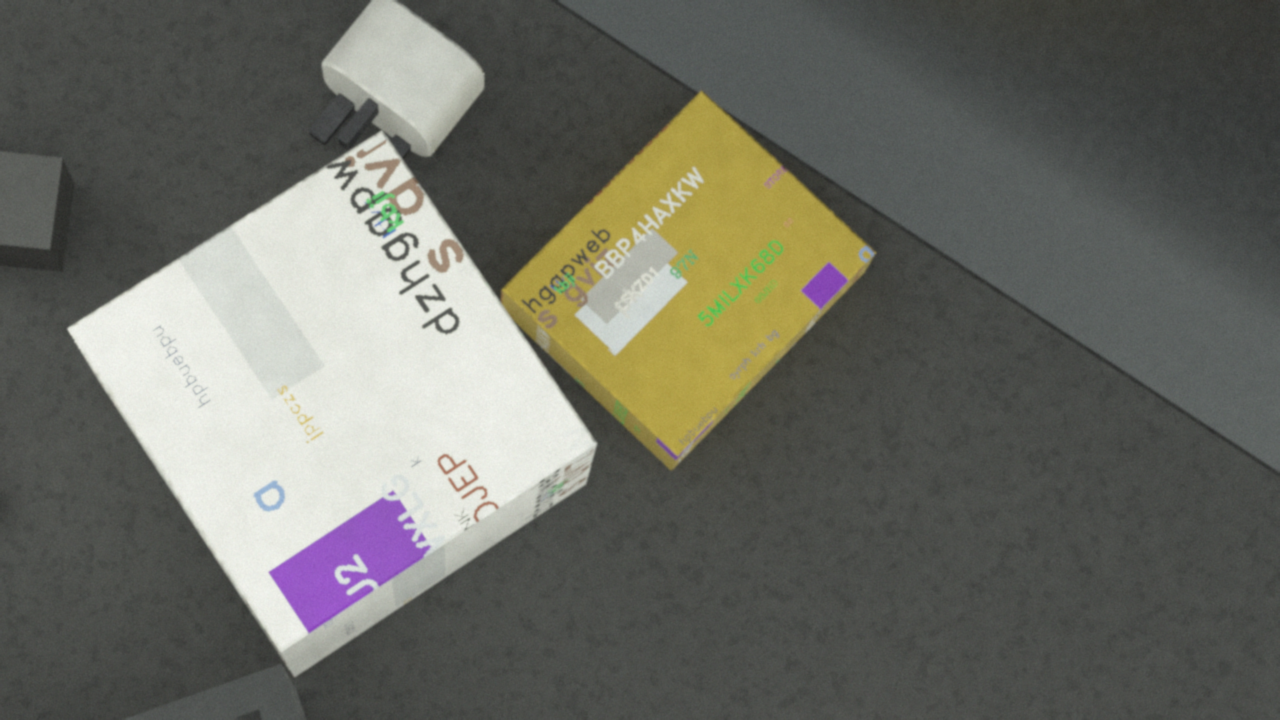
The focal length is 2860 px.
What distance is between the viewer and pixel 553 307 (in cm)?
86.4

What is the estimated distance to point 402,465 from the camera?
0.806 meters

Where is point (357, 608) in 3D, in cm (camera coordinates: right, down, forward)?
(-8.0, 7.0, 81.1)

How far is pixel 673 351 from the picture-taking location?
86.4cm

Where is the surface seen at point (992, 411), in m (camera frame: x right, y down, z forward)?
(0.110, 0.016, 0.894)

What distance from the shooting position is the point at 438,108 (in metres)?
0.872

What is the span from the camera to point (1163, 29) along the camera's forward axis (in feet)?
2.496

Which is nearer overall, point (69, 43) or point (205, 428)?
point (205, 428)

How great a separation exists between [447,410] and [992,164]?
0.217 metres

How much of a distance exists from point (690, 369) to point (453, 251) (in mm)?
88

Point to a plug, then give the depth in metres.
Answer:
(397, 81), 0.870 metres

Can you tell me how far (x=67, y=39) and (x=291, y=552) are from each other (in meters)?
0.202

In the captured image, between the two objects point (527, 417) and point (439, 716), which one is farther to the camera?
point (439, 716)

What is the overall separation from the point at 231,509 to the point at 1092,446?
27.2 centimetres

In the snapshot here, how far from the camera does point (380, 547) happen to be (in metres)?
0.801

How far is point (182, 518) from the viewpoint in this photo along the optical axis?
2.857ft

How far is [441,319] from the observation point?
2.675 feet
